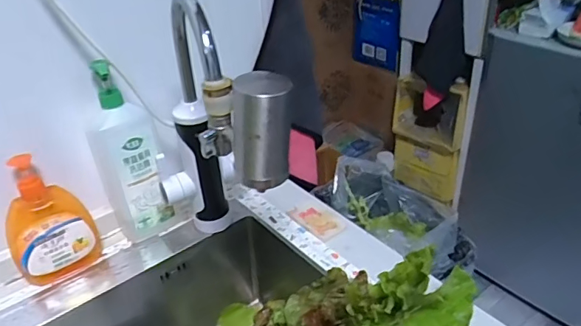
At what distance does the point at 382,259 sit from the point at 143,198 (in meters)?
0.357

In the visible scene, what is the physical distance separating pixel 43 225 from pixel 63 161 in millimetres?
102

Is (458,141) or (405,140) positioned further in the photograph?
(405,140)

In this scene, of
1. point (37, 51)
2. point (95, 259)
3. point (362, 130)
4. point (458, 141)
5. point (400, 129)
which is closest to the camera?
point (37, 51)

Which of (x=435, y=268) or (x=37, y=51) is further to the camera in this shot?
(x=435, y=268)

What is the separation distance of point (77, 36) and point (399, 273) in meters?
0.503

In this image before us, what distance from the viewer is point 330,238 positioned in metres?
0.707

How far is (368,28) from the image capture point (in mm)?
1553

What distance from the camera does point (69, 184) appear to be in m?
0.710

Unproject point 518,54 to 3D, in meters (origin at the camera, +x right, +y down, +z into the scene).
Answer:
(0.640, -0.303, 1.317)

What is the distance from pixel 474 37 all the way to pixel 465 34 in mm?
25

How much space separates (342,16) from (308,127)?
0.824m

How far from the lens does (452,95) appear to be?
1.365m

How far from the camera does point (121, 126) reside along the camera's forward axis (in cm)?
64.8

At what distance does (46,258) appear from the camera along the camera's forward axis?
2.131ft

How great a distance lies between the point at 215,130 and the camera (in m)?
0.498

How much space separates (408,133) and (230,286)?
2.933 ft

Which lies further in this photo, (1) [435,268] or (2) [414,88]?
(2) [414,88]

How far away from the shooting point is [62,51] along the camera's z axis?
628 millimetres

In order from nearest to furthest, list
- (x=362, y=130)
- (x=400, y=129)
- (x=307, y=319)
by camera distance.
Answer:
(x=307, y=319) < (x=400, y=129) < (x=362, y=130)

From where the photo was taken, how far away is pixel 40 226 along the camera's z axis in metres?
0.630

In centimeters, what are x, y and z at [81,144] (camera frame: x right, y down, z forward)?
(-29.8, -2.6, 67.8)

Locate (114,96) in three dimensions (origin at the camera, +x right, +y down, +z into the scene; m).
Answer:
(-0.240, -0.091, 0.645)
